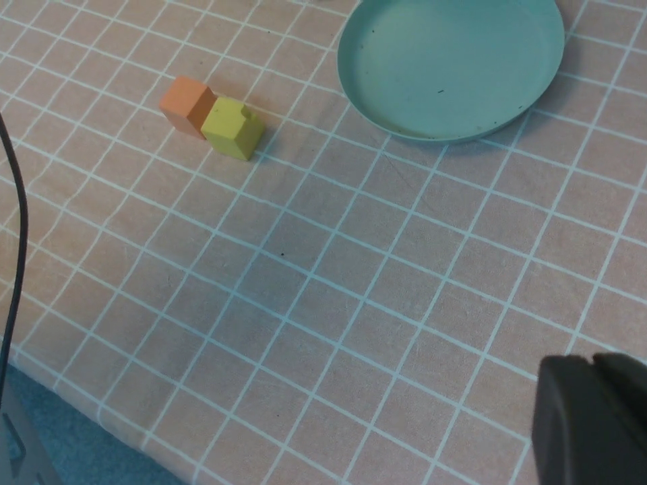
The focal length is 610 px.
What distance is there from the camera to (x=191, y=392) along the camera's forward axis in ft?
1.512

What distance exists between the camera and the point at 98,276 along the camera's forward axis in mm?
524

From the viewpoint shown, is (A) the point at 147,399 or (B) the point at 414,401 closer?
(B) the point at 414,401

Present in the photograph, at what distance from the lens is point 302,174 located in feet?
1.688

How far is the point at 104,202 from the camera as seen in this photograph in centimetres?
55.4

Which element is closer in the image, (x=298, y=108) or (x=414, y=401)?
(x=414, y=401)

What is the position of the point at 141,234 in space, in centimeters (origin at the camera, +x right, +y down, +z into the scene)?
(-15.6, -0.7, 53.0)

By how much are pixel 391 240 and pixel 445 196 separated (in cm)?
5.5

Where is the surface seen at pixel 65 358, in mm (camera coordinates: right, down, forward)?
(-208, 93, 500)

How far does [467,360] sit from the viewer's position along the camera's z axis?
42.0cm

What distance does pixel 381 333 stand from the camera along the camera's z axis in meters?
0.443

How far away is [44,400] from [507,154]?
1.240 meters

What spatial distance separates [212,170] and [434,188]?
19.5cm

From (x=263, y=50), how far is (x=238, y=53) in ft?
0.082

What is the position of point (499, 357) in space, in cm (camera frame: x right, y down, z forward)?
(12.1, 7.9, 41.5)

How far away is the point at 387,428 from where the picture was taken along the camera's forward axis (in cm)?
41.5

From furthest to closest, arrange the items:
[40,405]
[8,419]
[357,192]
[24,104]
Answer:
[40,405], [24,104], [8,419], [357,192]

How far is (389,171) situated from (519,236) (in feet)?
0.382

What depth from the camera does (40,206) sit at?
57.0 cm

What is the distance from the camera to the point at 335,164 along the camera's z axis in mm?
511

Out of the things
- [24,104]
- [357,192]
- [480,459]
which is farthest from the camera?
[24,104]

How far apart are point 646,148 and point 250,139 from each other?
0.312 meters
